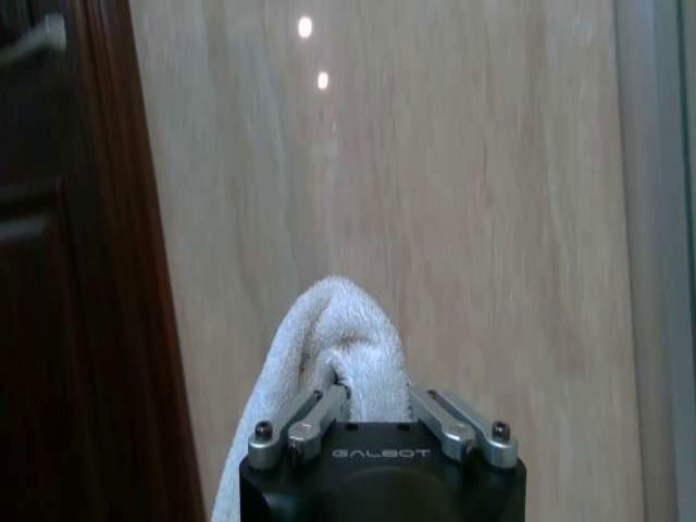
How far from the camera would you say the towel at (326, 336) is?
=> 17.9 centimetres.
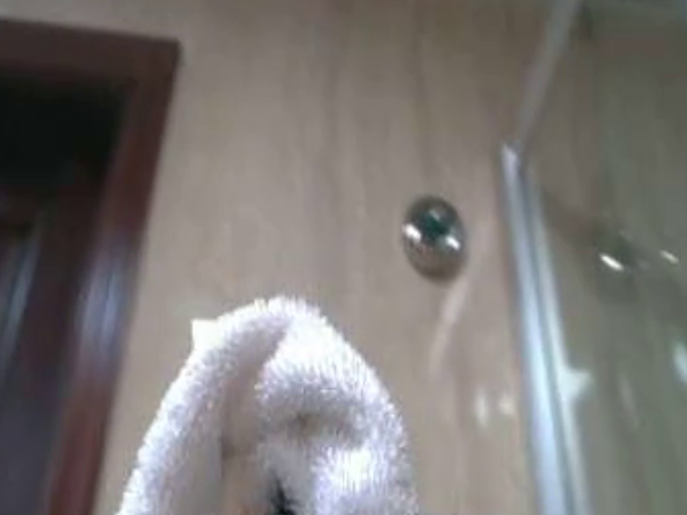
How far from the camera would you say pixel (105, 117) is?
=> 103.5 centimetres.
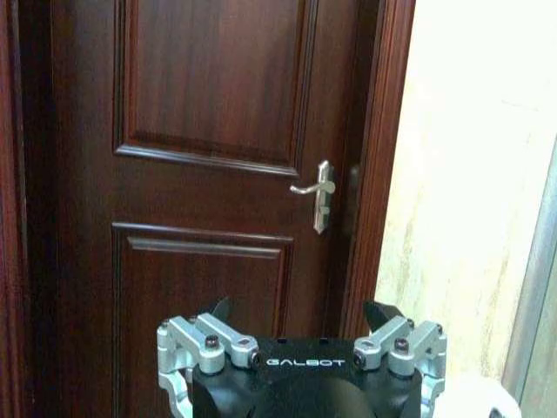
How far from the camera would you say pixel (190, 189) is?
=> 65.8 centimetres.
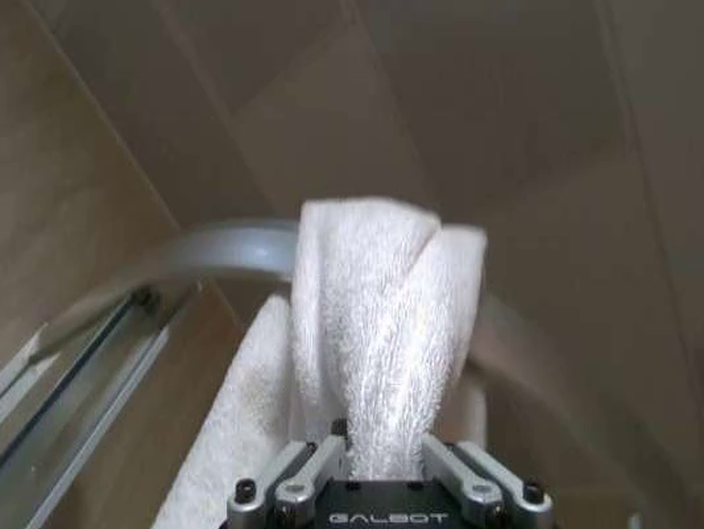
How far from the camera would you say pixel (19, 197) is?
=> 77.0 centimetres.
